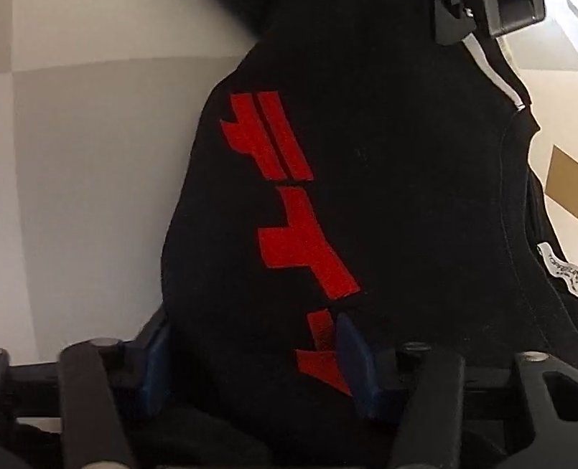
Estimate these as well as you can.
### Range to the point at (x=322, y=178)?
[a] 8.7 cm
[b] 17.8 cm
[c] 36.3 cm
b

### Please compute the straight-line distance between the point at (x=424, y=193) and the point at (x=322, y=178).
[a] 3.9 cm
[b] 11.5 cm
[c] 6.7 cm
a

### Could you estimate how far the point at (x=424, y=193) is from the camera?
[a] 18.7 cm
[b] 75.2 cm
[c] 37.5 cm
a

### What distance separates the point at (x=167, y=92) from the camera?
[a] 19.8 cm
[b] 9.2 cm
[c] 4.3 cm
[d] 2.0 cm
a

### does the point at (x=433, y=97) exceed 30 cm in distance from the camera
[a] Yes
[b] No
b

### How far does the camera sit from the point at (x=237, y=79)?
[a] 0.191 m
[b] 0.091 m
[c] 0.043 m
a

